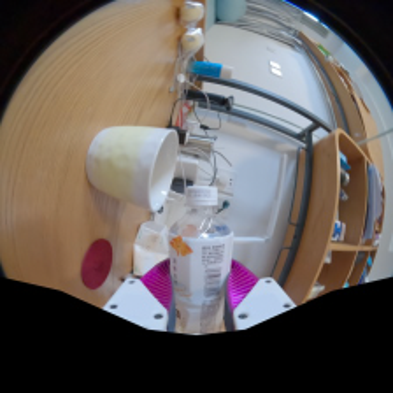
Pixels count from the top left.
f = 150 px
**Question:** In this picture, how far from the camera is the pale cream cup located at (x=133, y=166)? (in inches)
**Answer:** approximately 4.6 inches

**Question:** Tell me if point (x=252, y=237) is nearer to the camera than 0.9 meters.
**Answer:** yes

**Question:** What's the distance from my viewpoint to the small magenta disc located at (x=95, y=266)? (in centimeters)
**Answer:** approximately 16.6 centimeters

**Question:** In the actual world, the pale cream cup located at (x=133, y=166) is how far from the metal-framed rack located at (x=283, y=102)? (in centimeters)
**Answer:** approximately 50.7 centimeters

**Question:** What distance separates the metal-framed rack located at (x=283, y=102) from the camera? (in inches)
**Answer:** approximately 14.7 inches

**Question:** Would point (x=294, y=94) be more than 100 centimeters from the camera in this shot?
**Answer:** no

